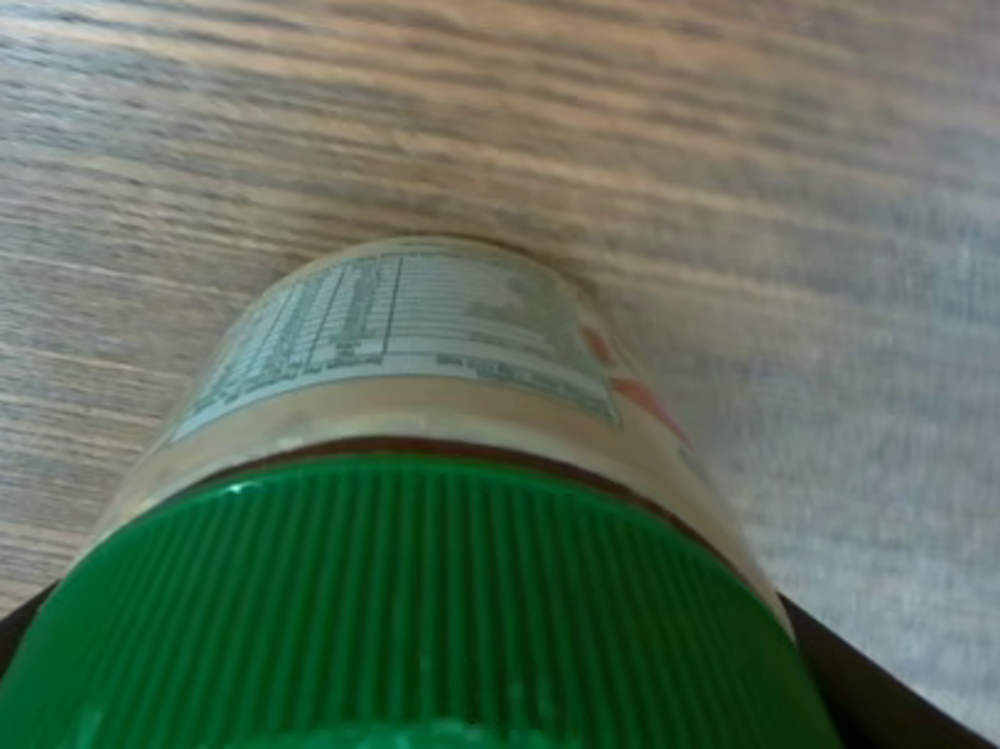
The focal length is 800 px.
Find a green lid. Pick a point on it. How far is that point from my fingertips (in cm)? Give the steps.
Where the fingertips would meet: pixel (410, 597), depth ≈ 9.5 cm
Green lid: pixel (374, 600), depth ≈ 5.2 cm
Ahead = object depth − fingertip depth = 5.2 − 9.5 = -4.3 cm
Right of the fingertips ≈ -0.2 cm
Down from the fingertips ≈ -1.6 cm
Total distance = √(ahead² + right² + down²) = √((-4.3)² + (-0.2)² + (-1.6)²) = 4.6 cm
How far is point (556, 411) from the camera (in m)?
0.07
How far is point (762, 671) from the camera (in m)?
0.06
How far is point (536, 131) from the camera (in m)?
0.11
